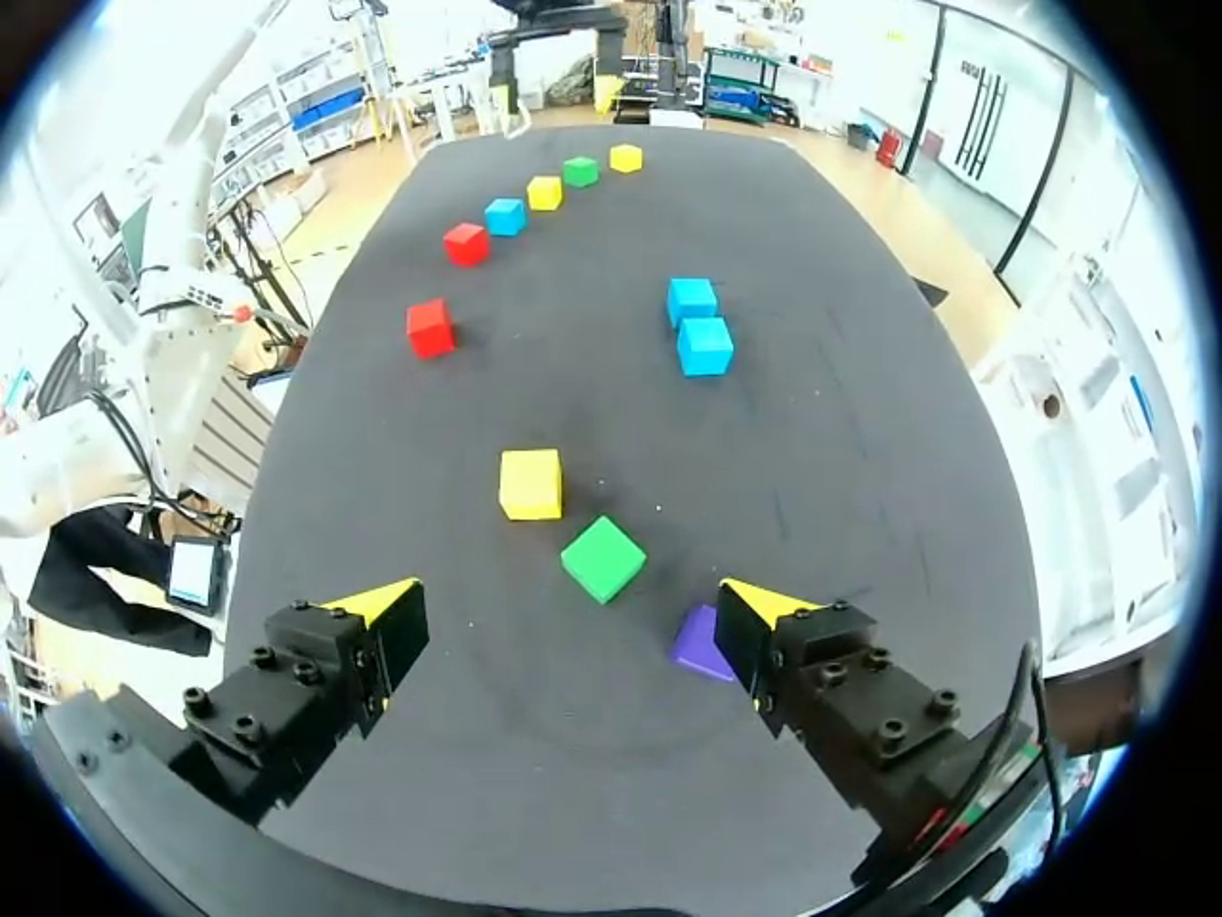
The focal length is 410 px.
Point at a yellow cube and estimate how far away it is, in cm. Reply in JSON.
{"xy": [527, 469], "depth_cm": 21.1}
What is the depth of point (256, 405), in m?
0.505
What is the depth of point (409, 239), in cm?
38.8
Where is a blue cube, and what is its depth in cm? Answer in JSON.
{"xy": [707, 344], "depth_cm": 25.1}
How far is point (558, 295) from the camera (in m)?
0.321
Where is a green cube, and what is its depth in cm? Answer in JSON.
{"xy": [604, 558], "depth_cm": 18.8}
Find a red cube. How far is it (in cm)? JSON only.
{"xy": [468, 247], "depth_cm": 33.2}
